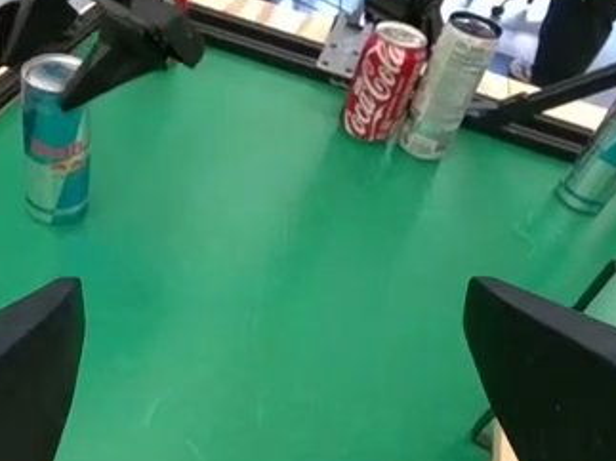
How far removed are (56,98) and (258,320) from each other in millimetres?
227

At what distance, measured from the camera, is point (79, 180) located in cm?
47.9

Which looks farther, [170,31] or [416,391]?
[416,391]

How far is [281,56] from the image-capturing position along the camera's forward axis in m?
0.791

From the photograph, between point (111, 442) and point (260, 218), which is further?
point (260, 218)

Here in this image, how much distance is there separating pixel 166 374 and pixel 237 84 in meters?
0.412

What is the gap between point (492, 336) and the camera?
4.08 inches

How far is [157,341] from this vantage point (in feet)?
1.462

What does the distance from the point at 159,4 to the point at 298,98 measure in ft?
1.221

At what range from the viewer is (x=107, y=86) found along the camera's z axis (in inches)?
16.44

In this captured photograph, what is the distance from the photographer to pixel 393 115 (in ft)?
2.226

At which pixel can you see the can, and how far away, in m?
[56, 138], 0.437 m

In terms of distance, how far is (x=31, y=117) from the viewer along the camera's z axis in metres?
0.425

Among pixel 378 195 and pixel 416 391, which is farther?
pixel 378 195

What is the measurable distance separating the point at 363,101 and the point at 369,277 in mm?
213

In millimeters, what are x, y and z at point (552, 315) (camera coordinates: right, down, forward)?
(34, 12, 94)

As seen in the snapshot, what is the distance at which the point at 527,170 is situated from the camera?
750 millimetres

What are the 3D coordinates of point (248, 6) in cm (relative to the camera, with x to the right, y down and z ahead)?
(-8.7, -32.4, 87.5)
